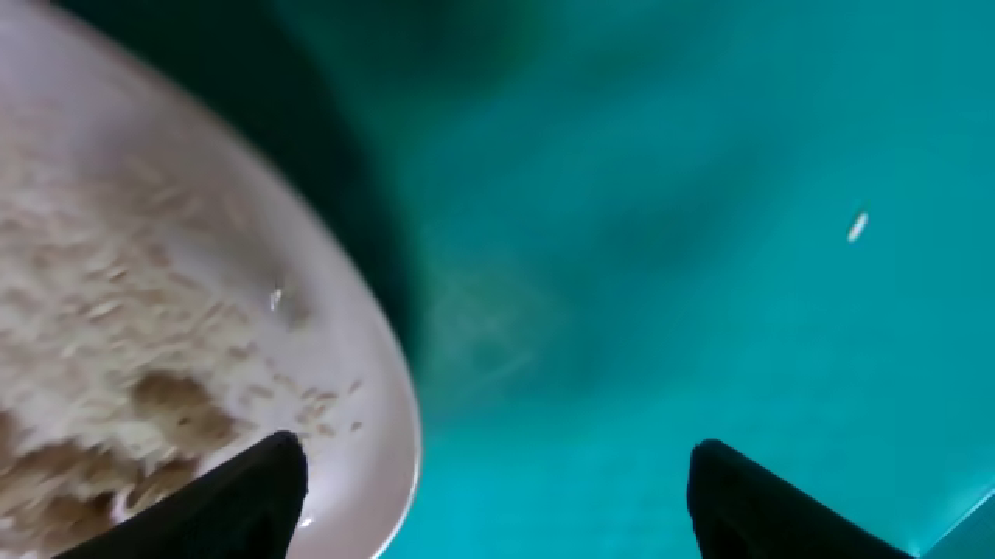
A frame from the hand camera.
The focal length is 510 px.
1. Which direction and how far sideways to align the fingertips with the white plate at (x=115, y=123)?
left 6.2 centimetres
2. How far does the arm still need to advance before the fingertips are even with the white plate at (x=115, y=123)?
about 1.5 centimetres
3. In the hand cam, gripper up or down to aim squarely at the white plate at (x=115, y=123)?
up
